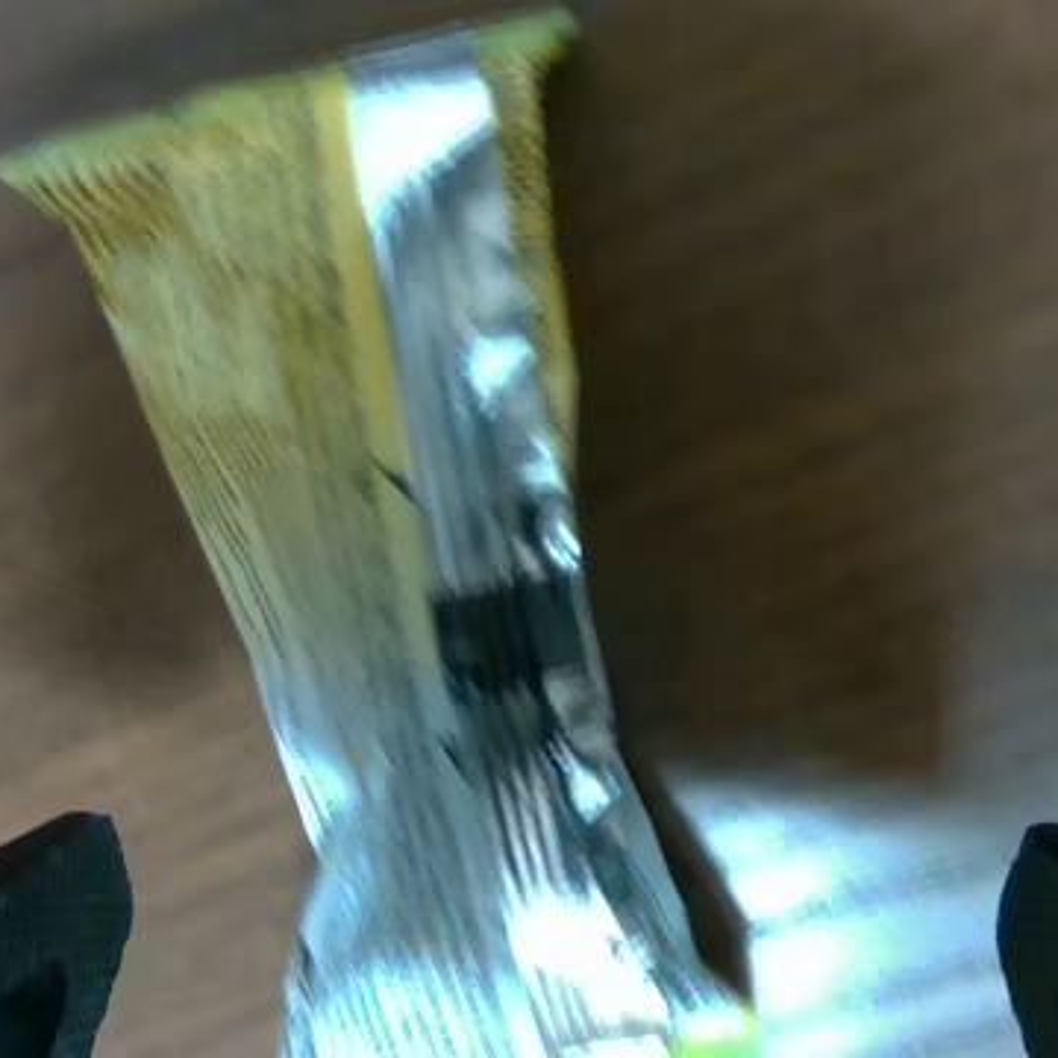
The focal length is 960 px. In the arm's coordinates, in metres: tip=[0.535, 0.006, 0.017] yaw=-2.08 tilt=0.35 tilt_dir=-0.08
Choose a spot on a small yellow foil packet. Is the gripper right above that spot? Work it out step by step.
Small yellow foil packet: at (304, 218)
Going straight down, the gripper lands at: (547, 868)
Error right in the picture ≈ -0.022 m
Error up in the picture ≈ 0.062 m
Picture right, in the arm's axes = (cos(yaw), sin(yaw)) = (cos(-2.08), sin(-2.08)) = (-0.487, -0.873)
Picture up, in the arm's axes = (-sin(yaw), cos(yaw)) = (0.873, -0.487)
Move = error right * picture right + error up * picture up = -0.022 * (-0.487, -0.873) + 0.062 * (0.873, -0.487) = (0.065, -0.011) m
Target = tip + move = (0.535, 0.006) + (0.065, -0.011) = (0.600, -0.005) m
Distance to move = sqrt(0.065^2 + (-0.011)^2) = 0.066 m
Lined up (within 0.02 m)? 0.066 >= 0.02, so no
